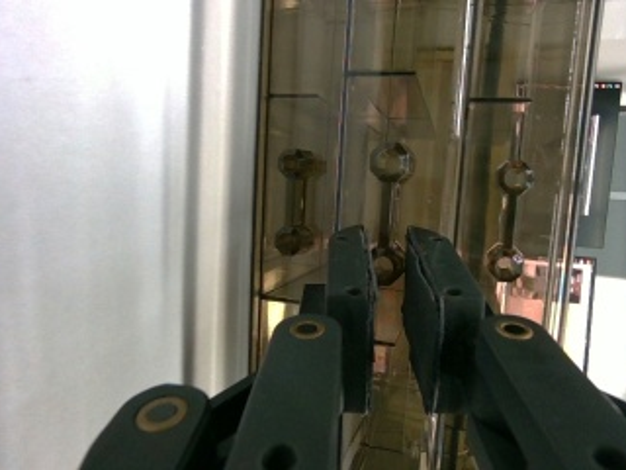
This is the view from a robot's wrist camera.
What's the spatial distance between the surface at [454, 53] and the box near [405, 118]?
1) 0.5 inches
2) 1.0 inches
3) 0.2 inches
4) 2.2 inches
2
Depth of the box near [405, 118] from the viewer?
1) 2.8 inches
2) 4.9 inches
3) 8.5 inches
2
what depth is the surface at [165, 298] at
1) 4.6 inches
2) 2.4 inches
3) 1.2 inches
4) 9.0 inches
1
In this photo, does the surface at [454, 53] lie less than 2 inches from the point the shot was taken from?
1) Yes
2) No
2
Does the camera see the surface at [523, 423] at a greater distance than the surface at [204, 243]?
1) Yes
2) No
2
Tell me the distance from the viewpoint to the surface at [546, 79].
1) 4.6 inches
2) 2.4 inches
1
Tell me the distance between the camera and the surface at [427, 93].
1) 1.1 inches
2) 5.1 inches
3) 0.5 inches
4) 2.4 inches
2
